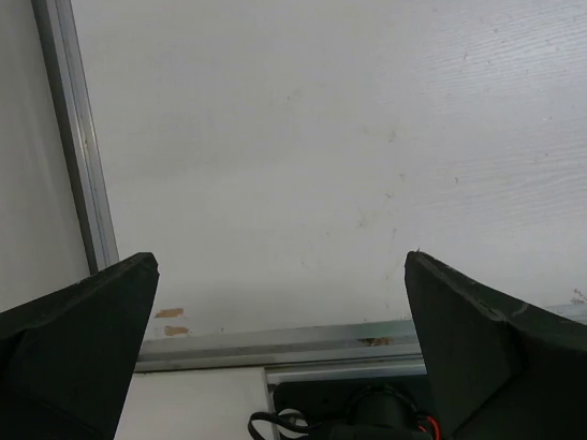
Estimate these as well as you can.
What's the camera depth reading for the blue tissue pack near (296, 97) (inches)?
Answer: I can't see the blue tissue pack here.
